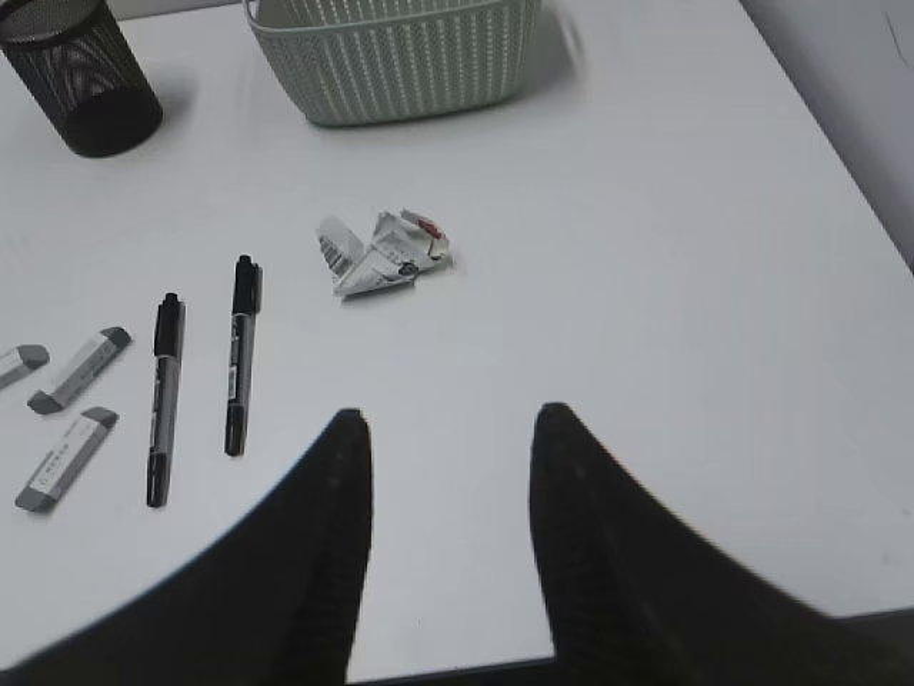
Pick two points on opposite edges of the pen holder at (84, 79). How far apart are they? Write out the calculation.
True span ~ 7.4 cm
Edges: (32, 93), (126, 43)
Apparent span = sqrt((126 - 32)**2 + (93 - 43)**2) = 106 px
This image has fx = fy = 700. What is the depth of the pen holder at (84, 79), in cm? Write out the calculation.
Distance from the camera = focal length * true span / apparent span = 700 * 7.4 / 106 = 48.9 cm
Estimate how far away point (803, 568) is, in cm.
32.0
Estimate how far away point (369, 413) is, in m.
0.38
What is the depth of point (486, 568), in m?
0.33
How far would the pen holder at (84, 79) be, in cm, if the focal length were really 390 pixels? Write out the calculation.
Distance from the camera = focal length * true span / apparent span = 390 * 7.4 / 106 = 27.2 cm
